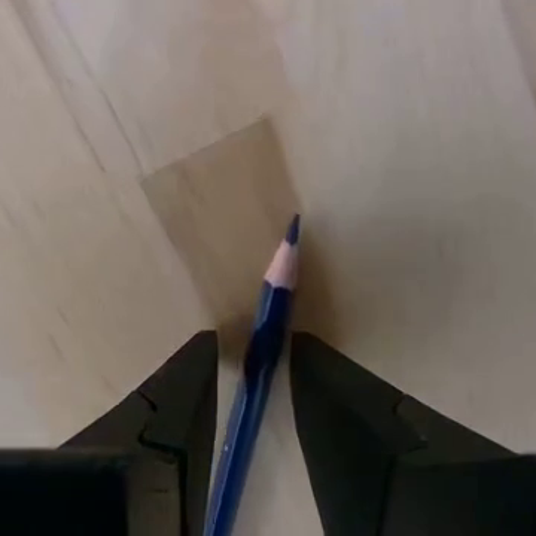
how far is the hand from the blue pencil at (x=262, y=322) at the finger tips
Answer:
The straight-line distance between the gripper tips and the blue pencil at (x=262, y=322) is 0.8 centimeters.
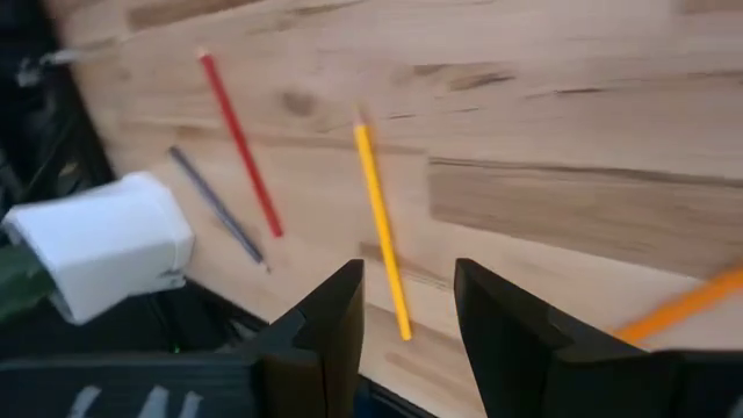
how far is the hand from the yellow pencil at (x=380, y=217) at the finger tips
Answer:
The straight-line distance between the gripper tips and the yellow pencil at (x=380, y=217) is 14.1 centimeters.
